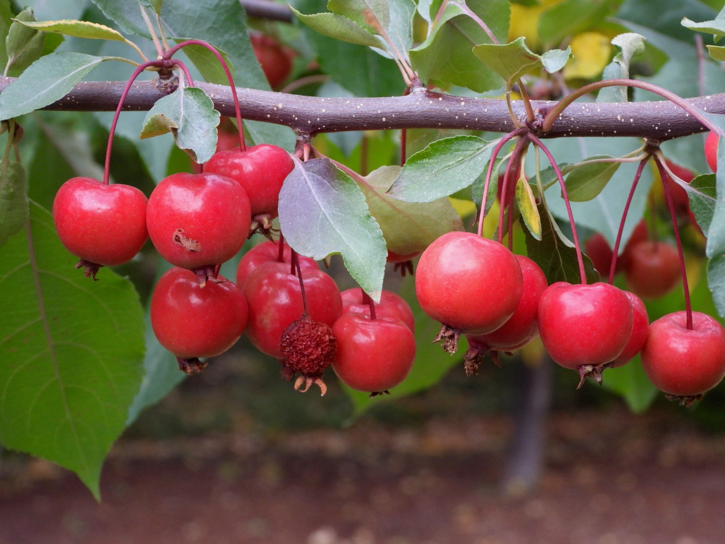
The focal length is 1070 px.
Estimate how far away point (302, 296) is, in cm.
26.6
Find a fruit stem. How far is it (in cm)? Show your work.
Location: (676, 237)
Opposite edges: (659, 151), (691, 329)
Apparent span = √((691 - 659)² + (329 - 151)²) = 181 px
True span ≈ 4.6 cm
Distance = focal length · true span / apparent span = 1070 · 4.6 / 181 = 27.2 cm
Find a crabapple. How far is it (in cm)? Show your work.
Location: (514, 323)
Opposite edges: (470, 374), (543, 273)
Apparent span = √((543 - 470)² + (374 - 273)²) = 125 px
True span ≈ 3.1 cm
Distance = focal length · true span / apparent span = 1070 · 3.1 / 125 = 26.5 cm
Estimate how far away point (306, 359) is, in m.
0.258
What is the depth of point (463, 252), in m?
0.238
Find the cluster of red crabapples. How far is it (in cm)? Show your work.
Location: (259, 283)
Opposite edges: (70, 179), (410, 367)
Apparent span = √((410 - 70)² + (367 - 179)²) = 389 px
True span ≈ 9.5 cm
Distance = focal length · true span / apparent span = 1070 · 9.5 / 389 = 26.1 cm
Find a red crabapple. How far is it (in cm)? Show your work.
Location: (467, 284)
Opposite edges: (446, 233), (486, 332)
Apparent span = √((486 - 446)² + (332 - 233)²) = 107 px
True span ≈ 2.4 cm
Distance = focal length · true span / apparent span = 1070 · 2.4 / 107 = 24.0 cm
